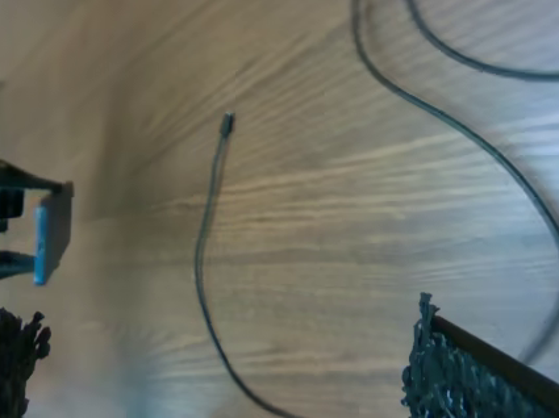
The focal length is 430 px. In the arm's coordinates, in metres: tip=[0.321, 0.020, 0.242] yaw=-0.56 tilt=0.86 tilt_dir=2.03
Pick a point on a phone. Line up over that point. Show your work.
Phone: at (51, 241)
Spot straight below the gripper: (506, 229)
Offset right in the picture: about -0.315 m
Offset up in the picture: about -0.026 m
Picture right, in the arm's axes = (cos(yaw), sin(yaw)) = (cos(-0.56), sin(-0.56)) = (0.847, -0.531)
Picture up, in the arm's axes = (-sin(yaw), cos(yaw)) = (0.531, 0.847)
Move = offset right * picture right + offset up * picture up = -0.315 * (0.847, -0.531) + (-0.026) * (0.531, 0.847) = (-0.281, 0.145) m
Goal = tip + move = (0.321, 0.020) + (-0.281, 0.145) = (0.040, 0.165) m
Distance to move = sqrt((-0.281)^2 + 0.145^2) = 0.316 m
Lined up to begin with (within 0.02 m)? 0.316 >= 0.02, so no
